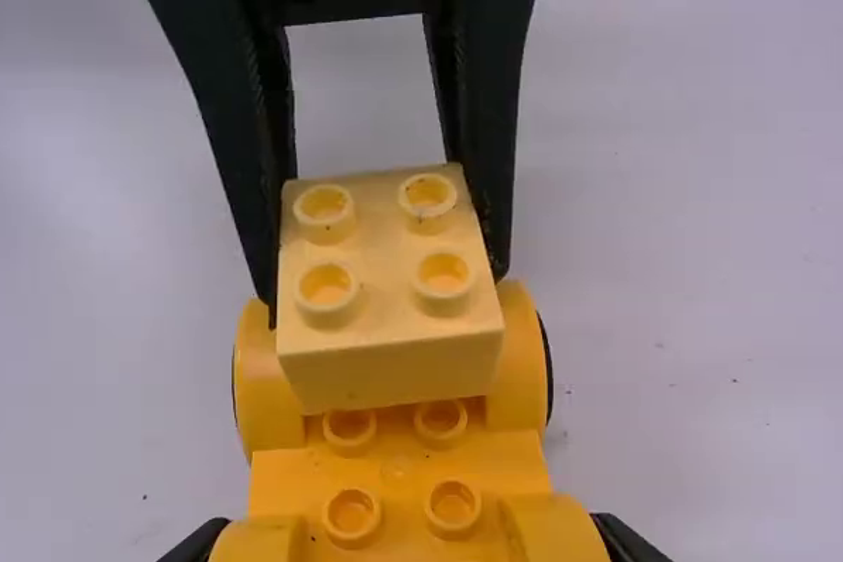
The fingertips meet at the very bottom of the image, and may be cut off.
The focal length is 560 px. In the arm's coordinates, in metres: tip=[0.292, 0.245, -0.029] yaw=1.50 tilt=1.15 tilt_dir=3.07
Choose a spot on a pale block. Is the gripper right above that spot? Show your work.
Pale block: pixel (386, 283)
Going straight down, the gripper lands at: (418, 548)
Offset right in the image ≈ -0.004 m
Offset up in the image ≈ 0.028 m
Image right, in the arm's axes = (cos(yaw), sin(yaw)) = (cos(1.50), sin(1.50)) = (0.071, 0.997)
Image up, in the arm's axes = (-sin(yaw), cos(yaw)) = (-0.997, 0.071)
Move = offset right * image right + offset up * image up = -0.004 * (0.071, 0.997) + 0.028 * (-0.997, 0.071) = (-0.028, -0.002) m
Goal = tip + move = (0.292, 0.245) + (-0.028, -0.002) = (0.264, 0.243) m
Length of the move = sqrt((-0.028)^2 + (-0.002)^2) = 0.028 m
Lined up (within 0.02 m)? 0.028 >= 0.02, so no
